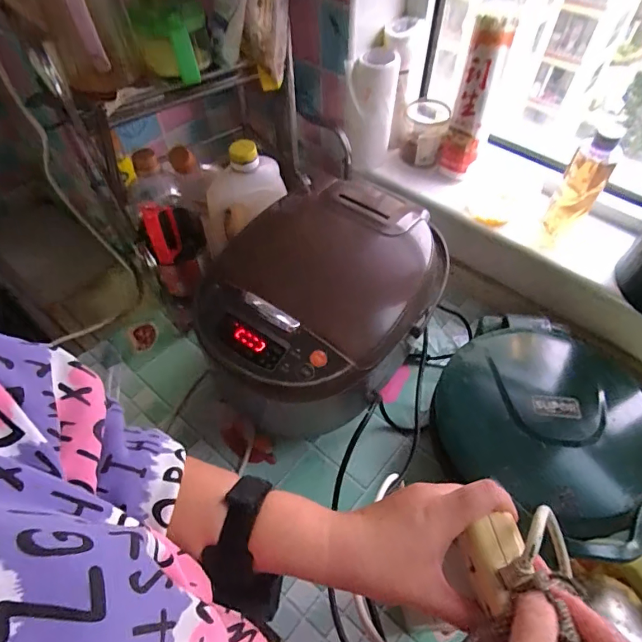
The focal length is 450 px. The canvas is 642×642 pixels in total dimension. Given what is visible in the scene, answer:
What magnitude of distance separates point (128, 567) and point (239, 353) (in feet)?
1.08

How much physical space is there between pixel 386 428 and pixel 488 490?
38.3 centimetres

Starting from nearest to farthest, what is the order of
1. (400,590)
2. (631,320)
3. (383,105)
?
(400,590), (631,320), (383,105)

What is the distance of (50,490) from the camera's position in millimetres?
247

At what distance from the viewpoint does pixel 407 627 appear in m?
0.54

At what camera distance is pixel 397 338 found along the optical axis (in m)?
0.54

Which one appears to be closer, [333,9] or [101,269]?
[333,9]

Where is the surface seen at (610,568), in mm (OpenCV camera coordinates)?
(348, 297, 538)

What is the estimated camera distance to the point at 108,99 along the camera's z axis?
1.780 feet

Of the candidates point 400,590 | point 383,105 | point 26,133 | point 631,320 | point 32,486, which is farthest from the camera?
point 26,133

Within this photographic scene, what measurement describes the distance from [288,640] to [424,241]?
1.698 ft

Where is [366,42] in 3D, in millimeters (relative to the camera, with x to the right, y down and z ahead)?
(74, -455, 732)

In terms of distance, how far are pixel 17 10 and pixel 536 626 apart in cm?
79.5

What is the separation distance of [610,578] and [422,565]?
1.231ft

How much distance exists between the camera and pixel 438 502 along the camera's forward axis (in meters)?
0.31

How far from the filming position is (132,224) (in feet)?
2.37

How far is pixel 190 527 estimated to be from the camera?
30.7 centimetres

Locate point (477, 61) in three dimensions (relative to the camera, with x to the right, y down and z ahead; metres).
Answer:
(0.237, -0.393, 0.679)

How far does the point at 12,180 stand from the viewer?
0.97 m

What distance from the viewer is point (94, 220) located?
2.960 feet

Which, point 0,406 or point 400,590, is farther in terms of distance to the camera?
point 400,590

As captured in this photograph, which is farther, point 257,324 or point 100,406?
point 257,324

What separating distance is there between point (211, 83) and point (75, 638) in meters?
0.62
